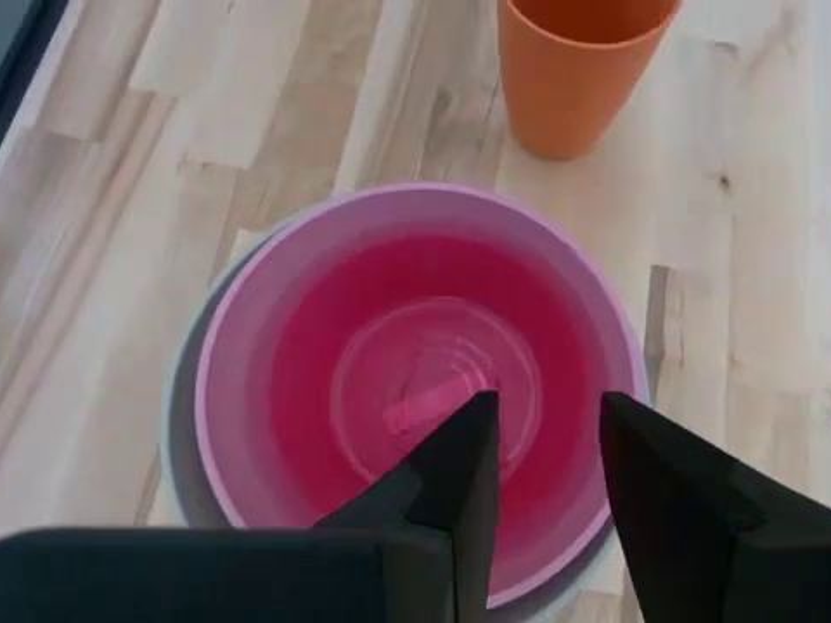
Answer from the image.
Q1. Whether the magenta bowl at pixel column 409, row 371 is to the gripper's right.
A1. no

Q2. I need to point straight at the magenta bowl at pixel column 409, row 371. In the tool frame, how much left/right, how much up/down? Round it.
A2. 5 cm to the left / 6 cm down

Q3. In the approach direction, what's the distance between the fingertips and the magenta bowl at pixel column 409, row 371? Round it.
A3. 13 cm

